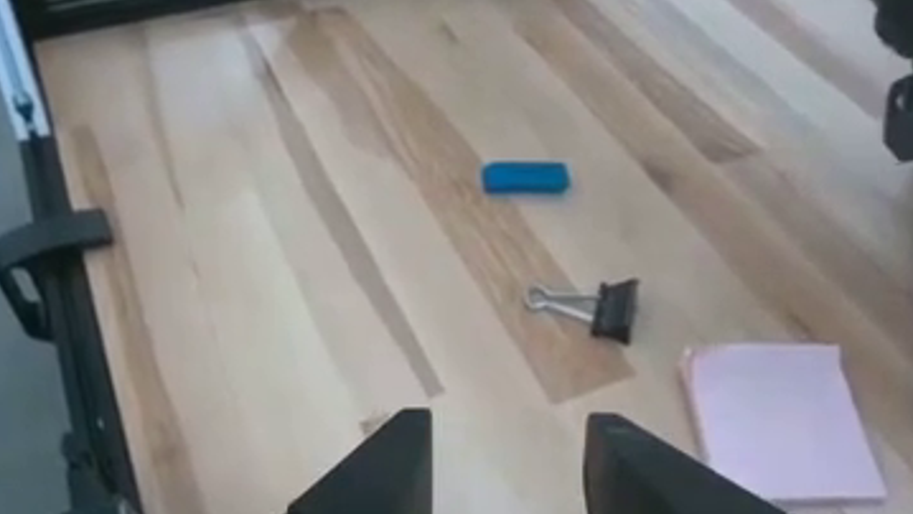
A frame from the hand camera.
Q: Does the black binder clip at (601, 309) lie left or right of the jaws?
A: Right
Q: What's the range from the camera to the black binder clip at (601, 309)?
A: 0.419 meters
Q: In this image, how far are the gripper's fingertips from the tiny blue block?
A: 0.386 meters
